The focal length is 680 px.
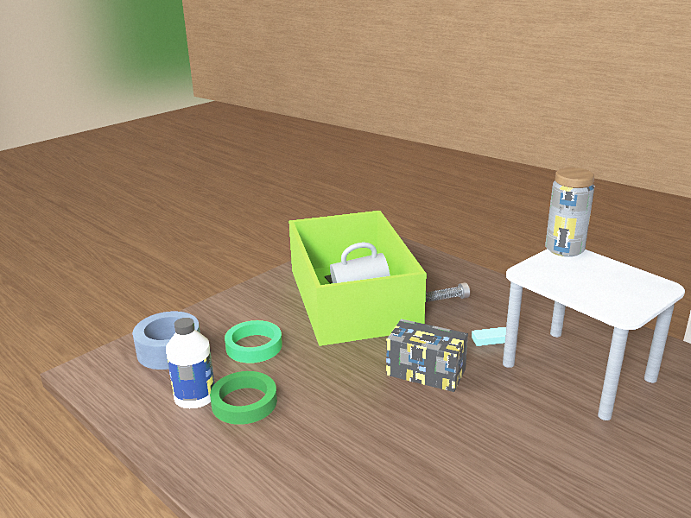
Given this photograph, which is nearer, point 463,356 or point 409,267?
point 463,356

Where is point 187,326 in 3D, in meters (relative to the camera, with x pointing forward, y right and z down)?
(1.043, -0.241, 0.104)

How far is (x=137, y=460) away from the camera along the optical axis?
0.99 meters

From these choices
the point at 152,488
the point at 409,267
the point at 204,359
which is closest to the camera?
the point at 152,488

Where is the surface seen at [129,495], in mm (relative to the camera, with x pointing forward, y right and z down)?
(2072, -657, 717)

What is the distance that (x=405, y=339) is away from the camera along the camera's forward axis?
111.6cm

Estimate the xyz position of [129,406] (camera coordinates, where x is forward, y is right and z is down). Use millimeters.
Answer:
(1096, -347, 236)

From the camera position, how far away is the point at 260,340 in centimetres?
125.6

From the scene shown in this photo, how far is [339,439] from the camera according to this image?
1016 mm

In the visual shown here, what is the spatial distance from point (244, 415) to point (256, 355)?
6.34 inches

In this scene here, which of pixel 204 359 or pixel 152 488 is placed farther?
pixel 204 359

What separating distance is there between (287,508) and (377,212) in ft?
2.39

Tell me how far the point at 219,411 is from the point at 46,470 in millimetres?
1423

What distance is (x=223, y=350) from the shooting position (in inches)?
48.38

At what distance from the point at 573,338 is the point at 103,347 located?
2.808 feet

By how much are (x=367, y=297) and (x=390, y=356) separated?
130 mm

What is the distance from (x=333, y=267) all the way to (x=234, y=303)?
233mm

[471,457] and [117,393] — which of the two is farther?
[117,393]

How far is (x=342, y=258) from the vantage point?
1.28 metres

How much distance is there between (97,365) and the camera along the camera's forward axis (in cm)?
119.7

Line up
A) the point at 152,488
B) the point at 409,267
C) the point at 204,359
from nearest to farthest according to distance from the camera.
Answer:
the point at 152,488 → the point at 204,359 → the point at 409,267

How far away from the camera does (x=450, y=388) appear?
1109 mm

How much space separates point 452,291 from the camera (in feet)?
4.45
